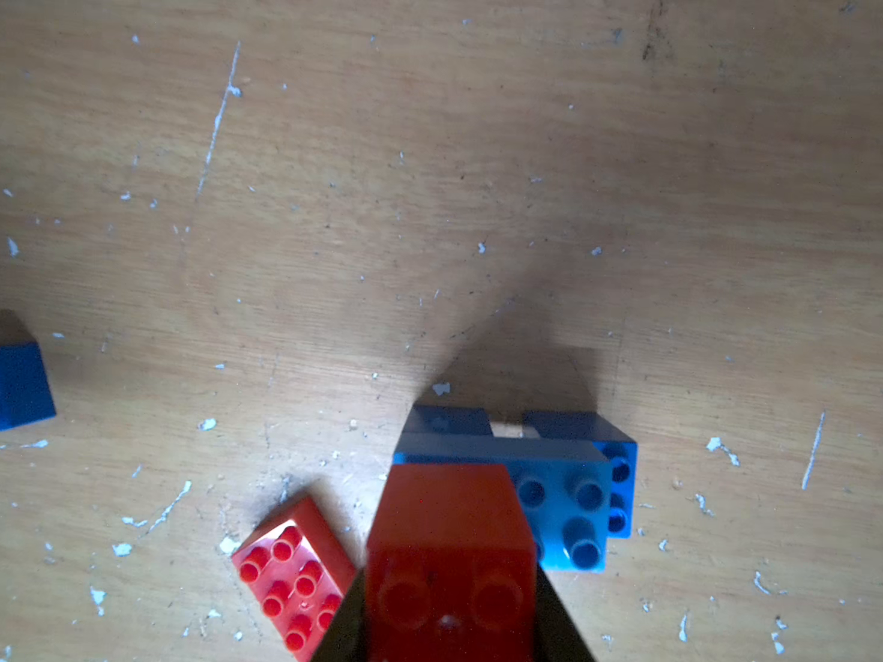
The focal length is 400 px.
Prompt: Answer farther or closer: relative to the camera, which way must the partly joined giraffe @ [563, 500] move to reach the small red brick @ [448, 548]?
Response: closer

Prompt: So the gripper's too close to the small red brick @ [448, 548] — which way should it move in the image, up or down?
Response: down

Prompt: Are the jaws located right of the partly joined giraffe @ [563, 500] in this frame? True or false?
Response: false

